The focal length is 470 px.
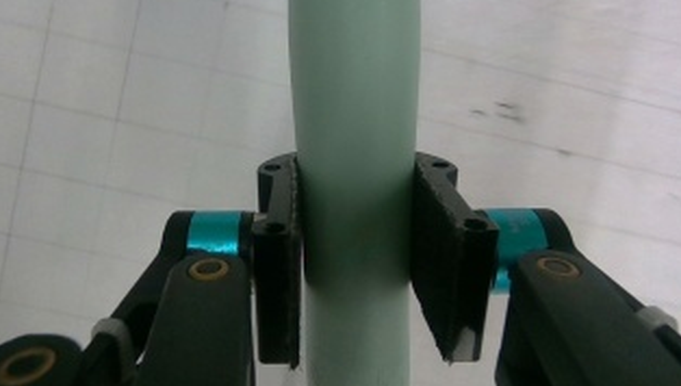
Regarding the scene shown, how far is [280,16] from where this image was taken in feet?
0.442

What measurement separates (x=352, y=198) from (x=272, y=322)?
27mm

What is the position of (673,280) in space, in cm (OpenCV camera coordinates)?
(10.0, 2.6, 15.1)

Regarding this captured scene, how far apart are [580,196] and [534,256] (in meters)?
0.082

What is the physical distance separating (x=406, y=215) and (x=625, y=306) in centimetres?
4.0

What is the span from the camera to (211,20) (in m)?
0.132

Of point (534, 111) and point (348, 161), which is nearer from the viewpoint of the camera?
point (348, 161)

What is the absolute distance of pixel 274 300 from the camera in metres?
0.075

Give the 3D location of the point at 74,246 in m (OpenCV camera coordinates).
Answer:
(-0.079, 0.016, 0.134)

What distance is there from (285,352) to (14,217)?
10.3 centimetres

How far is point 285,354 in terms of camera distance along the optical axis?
79 millimetres

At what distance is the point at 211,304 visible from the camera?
0.061 m

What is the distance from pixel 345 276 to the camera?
0.091 metres

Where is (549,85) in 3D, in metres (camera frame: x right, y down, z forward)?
(0.060, -0.031, 0.140)

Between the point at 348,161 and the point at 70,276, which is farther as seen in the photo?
the point at 70,276

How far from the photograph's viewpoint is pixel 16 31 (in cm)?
12.5

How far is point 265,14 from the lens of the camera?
13.4cm

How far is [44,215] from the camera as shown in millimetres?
132

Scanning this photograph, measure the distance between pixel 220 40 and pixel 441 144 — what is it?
0.070m

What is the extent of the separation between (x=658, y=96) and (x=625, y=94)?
0.033 feet

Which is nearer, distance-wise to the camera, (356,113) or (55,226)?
(356,113)
